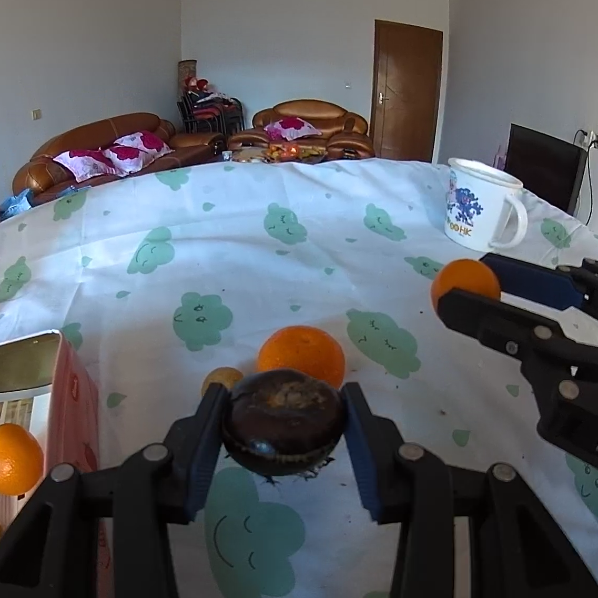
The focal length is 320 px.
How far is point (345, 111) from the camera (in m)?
3.166
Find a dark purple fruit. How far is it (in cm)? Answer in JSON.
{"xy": [285, 418], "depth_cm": 9.4}
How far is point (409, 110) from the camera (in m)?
3.280
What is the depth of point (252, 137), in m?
2.962
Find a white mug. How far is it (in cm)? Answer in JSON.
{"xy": [483, 195], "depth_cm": 29.1}
